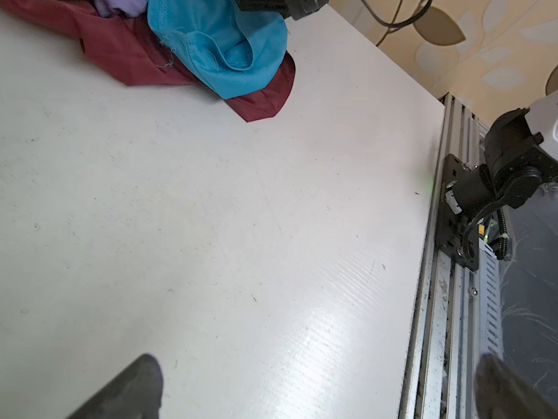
| depth to the point at (49, 113) | 28.6 centimeters |
| the point at (87, 386) z-depth | 21.8 centimeters |
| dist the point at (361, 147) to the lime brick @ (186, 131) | Not in view |
